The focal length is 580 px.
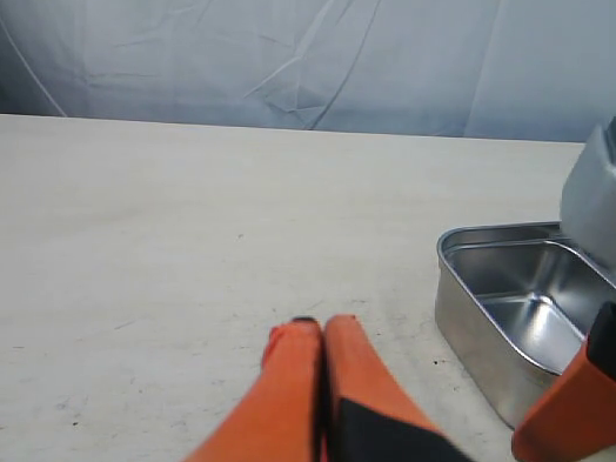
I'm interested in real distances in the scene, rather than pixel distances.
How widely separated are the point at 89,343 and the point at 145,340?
0.033m

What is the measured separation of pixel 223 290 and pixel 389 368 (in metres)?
0.132

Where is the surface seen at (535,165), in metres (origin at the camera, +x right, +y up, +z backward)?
(0.277, 0.080, -0.701)

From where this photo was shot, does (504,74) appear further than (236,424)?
Yes

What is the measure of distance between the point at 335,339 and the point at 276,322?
0.305 m

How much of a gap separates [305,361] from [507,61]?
74.3 centimetres

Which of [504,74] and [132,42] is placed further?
[504,74]

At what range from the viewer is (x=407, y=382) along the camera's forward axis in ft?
1.217

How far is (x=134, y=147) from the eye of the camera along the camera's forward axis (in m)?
0.612

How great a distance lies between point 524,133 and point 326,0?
0.341 meters

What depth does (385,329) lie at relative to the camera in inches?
16.22

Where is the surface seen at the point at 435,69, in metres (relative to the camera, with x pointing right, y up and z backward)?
(0.166, 0.210, -0.744)

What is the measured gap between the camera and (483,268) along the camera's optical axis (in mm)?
440

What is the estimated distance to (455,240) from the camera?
418mm

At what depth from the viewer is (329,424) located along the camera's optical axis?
0.101 m

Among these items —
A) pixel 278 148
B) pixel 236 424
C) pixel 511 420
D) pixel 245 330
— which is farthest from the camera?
pixel 278 148

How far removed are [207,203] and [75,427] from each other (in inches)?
9.90

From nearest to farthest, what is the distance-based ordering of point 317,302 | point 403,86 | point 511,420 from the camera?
point 511,420, point 317,302, point 403,86

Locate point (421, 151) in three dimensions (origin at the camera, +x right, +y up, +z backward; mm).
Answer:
(138, 97, -698)

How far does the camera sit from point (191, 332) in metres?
0.388

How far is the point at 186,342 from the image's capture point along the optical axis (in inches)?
14.92

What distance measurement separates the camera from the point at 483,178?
65.0 cm

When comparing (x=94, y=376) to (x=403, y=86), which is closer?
(x=94, y=376)
